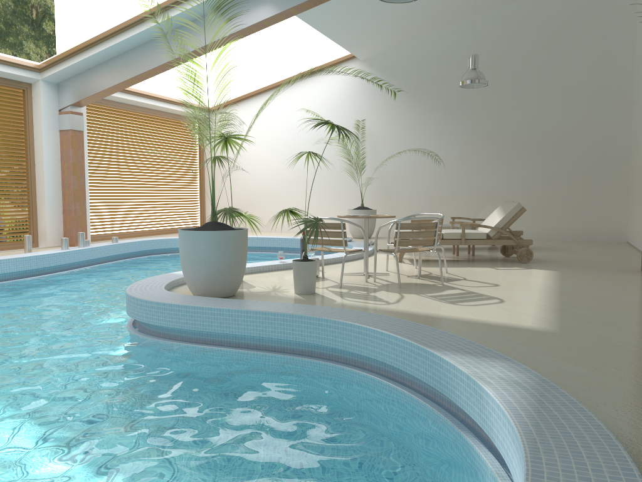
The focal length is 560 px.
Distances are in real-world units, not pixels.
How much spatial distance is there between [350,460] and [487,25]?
11553 mm

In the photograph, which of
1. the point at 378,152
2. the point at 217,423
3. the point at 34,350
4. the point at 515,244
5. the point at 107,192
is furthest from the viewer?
the point at 378,152

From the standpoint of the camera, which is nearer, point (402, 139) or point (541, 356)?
point (541, 356)

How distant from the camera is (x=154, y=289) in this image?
17.3 feet

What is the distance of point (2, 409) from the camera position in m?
3.20

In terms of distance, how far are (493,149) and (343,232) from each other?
7.49m

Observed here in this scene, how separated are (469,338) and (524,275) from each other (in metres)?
3.31

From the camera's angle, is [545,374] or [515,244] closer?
[545,374]

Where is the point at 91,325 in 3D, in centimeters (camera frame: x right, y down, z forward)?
(-217, 80, 526)

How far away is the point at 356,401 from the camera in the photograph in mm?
3312

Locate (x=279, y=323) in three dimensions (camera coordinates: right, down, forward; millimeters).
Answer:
(-313, 627, 4231)

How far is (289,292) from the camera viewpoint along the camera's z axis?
5.57 metres

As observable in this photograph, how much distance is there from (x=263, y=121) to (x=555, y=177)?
7179 millimetres

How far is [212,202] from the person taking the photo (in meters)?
5.31

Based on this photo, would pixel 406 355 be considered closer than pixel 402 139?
Yes

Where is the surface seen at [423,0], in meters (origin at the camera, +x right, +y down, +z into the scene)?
(1.94, -4.53, 10.50)

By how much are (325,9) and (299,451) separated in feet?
29.1

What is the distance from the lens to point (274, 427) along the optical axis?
294cm

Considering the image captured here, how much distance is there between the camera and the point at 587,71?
11336 mm

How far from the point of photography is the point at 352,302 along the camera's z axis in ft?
16.4

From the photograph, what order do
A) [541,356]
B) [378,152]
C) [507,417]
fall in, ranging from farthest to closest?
[378,152], [541,356], [507,417]

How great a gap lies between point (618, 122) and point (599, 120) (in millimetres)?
345

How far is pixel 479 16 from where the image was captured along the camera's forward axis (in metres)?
12.0
